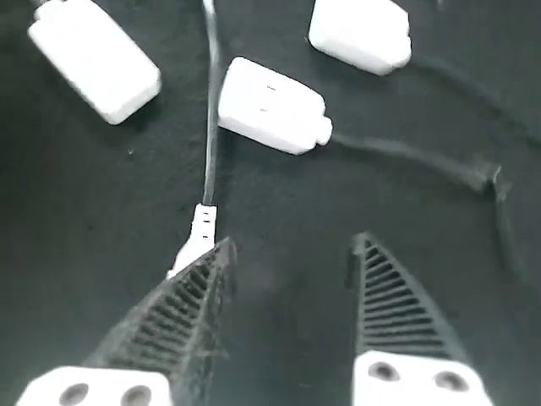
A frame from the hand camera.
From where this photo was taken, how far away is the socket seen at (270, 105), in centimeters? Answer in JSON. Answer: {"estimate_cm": 18.1}
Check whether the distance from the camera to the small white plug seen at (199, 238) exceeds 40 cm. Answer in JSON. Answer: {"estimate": false}
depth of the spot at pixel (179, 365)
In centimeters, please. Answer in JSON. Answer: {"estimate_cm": 8.3}
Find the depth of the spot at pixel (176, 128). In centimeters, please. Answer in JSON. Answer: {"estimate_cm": 18.8}
